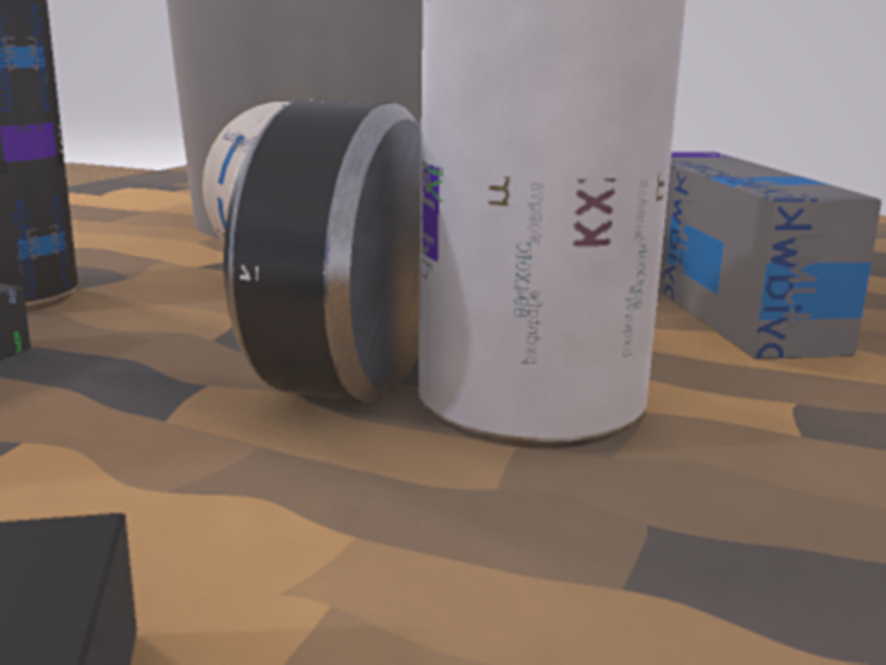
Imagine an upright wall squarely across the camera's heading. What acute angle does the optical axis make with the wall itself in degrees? approx. 72 degrees
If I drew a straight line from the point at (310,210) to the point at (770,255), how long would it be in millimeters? approx. 159 millimetres
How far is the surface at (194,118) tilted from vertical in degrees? approx. 4 degrees
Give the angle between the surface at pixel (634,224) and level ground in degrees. approx. 90 degrees
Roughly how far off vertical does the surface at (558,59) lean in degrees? approx. 0 degrees
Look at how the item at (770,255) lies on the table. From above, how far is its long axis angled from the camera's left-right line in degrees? approx. 82 degrees
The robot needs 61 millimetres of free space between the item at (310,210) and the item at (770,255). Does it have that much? yes
